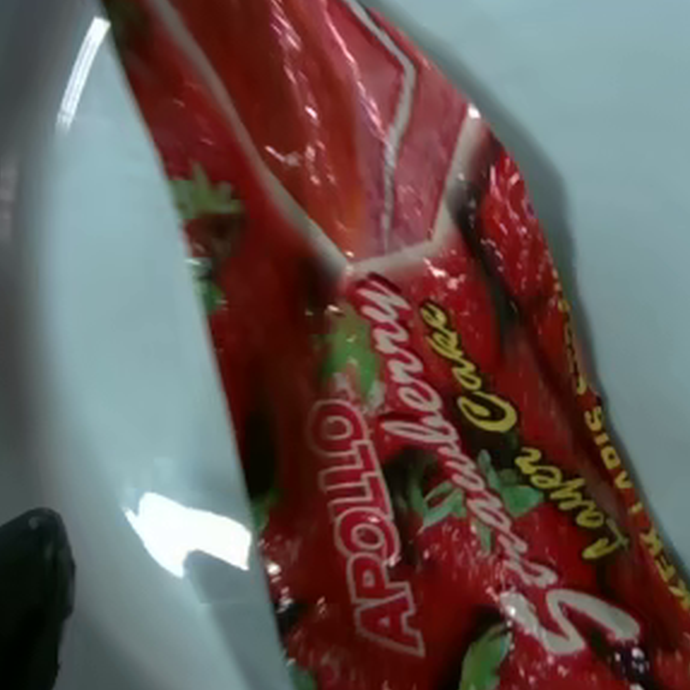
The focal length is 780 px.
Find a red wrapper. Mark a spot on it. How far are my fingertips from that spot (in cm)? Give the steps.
Where the fingertips would meet: at (414, 551), depth ~ 9.5 cm
Red wrapper: at (474, 570), depth ~ 9.7 cm
Forward = object depth - fingertip depth = 9.7 - 9.5 = 0.2 cm
Right of the fingertips ~ 0.8 cm
Down from the fingertips ~ 0.3 cm
Distance = sqrt(forward**2 + right**2 + down**2) = sqrt(0.2**2 + 0.8**2 + 0.3**2) = 0.9 cm
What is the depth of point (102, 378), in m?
0.11
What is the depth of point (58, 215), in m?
0.11
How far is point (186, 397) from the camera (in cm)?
10.8
